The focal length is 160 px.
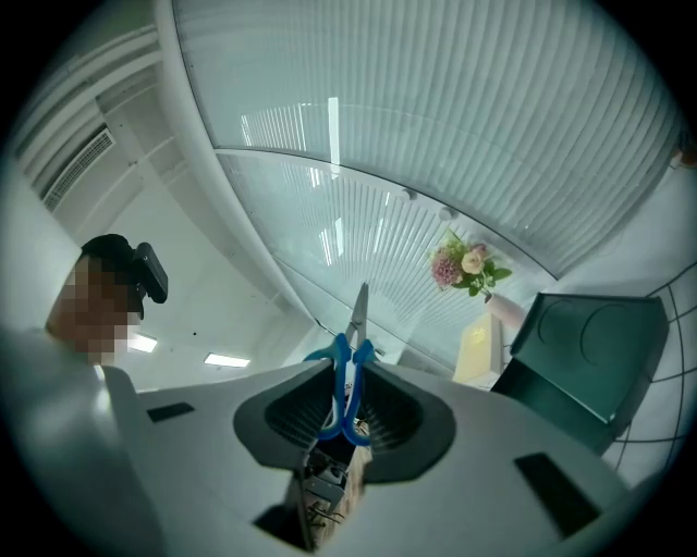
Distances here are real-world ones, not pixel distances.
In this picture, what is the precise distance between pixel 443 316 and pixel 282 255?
1.359 meters

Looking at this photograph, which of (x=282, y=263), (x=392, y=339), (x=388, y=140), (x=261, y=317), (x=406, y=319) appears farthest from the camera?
(x=261, y=317)

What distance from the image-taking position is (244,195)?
39.07 inches

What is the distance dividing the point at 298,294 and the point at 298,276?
0.872 m

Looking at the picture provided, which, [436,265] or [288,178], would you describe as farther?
[288,178]

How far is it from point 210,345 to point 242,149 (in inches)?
138.22

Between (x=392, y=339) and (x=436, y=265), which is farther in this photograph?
(x=392, y=339)

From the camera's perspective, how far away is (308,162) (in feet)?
1.576

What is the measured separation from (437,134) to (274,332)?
4.779 metres

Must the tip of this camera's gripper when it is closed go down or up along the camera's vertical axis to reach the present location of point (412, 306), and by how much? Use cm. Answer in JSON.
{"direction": "down", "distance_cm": 8.8}

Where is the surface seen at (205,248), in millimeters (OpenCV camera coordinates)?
(-1938, -398, 1747)

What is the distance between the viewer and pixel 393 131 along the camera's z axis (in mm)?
284

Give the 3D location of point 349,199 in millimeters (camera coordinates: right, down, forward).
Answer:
(-7, -268, 525)

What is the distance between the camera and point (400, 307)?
2.887ft

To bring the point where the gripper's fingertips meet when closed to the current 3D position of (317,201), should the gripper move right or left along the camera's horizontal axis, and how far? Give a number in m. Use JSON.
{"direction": "left", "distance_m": 0.129}

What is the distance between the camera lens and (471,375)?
34.7cm

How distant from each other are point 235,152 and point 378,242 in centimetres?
88.0

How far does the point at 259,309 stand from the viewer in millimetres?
3408

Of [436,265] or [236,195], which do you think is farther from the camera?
[236,195]

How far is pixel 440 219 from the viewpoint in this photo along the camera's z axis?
374 mm

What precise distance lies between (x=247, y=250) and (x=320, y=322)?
85.88 inches

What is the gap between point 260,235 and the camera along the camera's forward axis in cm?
140.4

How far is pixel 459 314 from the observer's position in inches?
24.64

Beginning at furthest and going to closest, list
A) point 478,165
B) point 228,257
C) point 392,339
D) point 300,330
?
point 300,330 → point 228,257 → point 392,339 → point 478,165

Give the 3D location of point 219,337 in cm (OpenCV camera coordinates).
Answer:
(-262.3, 118.6, 265.9)

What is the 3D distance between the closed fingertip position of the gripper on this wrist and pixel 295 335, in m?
4.467

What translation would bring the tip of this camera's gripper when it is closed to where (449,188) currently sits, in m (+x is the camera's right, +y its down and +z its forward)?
(0.232, -0.260, 0.211)
